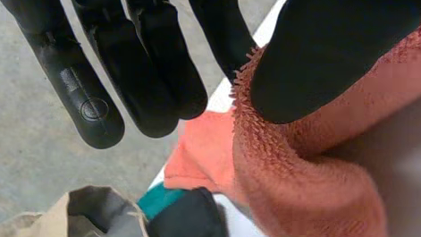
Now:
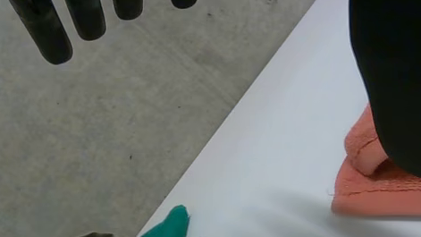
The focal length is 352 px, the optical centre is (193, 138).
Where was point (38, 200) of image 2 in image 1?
[41, 162]
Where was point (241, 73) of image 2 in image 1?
[247, 17]
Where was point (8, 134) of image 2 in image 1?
[3, 94]
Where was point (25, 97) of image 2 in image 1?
[17, 55]
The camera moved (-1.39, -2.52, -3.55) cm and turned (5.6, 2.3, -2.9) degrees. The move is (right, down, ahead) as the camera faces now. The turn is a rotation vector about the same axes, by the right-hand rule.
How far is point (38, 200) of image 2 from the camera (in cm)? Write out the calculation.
Match in image 1: (41, 162)
Lens distortion: small
Without the rotation = (41, 162) rotated by (-5.6, -2.3, 2.9) degrees = (20, 189)
Disparity in x = 20 - 38 = -18 px
Pixels from centre = 20 - 193 = -173 px
Depth = (focal length · move right - pixels from centre · move ahead) / disparity = (352 · (-1.39) - (-173) · (-3.55)) / (-18) = (-489.28 - 614.15) / (-18) = -1103.43 / (-18) = 61.3 cm
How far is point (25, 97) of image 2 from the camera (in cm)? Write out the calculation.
Match in image 1: (17, 55)
Lens distortion: small
Without the rotation = (17, 55) rotated by (-5.6, -2.3, 2.9) degrees = (6, 80)
Disparity in x = 6 - 25 = -19 px
Pixels from centre = 6 - 193 = -187 px
Depth = (focal length · move right - pixels from centre · move ahead) / disparity = (352 · (-1.39) - (-187) · (-3.55)) / (-19) = (-489.28 - 663.85) / (-19) = -1153.13 / (-19) = 60.7 cm
